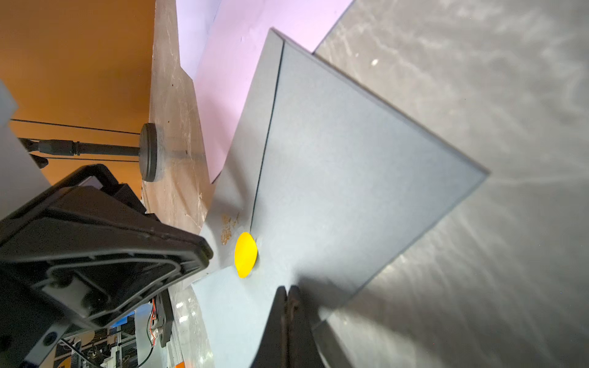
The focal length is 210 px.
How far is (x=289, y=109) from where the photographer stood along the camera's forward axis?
0.100 meters

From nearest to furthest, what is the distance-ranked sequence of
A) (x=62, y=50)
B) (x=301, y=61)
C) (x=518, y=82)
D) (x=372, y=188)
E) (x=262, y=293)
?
(x=518, y=82), (x=372, y=188), (x=301, y=61), (x=262, y=293), (x=62, y=50)

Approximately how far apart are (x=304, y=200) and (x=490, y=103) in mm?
66

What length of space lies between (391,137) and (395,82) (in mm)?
16

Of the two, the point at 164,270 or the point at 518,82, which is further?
the point at 164,270

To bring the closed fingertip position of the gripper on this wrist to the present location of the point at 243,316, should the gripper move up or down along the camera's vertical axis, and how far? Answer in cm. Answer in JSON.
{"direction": "down", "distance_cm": 3.4}

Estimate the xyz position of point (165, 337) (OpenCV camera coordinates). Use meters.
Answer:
(-0.183, 0.220, 0.308)

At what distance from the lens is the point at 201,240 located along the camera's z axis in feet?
0.351

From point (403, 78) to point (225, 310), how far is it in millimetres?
177

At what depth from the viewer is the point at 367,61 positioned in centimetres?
7.2

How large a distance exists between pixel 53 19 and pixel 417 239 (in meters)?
0.628

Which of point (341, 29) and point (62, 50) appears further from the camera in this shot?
point (62, 50)

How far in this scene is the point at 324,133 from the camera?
0.084 m

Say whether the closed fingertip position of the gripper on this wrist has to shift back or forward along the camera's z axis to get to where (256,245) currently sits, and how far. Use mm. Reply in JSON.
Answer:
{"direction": "forward", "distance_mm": 30}

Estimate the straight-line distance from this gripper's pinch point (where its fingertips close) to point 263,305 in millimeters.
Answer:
34

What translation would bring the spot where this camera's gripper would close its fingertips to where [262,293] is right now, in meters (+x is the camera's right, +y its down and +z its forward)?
(-0.016, 0.012, 0.026)

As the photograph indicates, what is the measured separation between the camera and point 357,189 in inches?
2.93

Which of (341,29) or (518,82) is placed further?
(341,29)

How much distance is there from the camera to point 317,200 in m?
0.088

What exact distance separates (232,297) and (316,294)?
0.086m

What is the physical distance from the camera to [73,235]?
3.77 inches

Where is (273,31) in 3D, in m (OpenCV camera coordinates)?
(-0.008, -0.073, 0.109)

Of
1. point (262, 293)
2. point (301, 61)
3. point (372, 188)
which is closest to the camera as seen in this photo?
point (372, 188)

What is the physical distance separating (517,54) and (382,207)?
46 millimetres

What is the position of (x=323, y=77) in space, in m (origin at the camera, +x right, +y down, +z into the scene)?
(0.014, -0.039, 0.085)

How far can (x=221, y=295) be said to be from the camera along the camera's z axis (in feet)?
0.538

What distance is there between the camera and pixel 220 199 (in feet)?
0.543
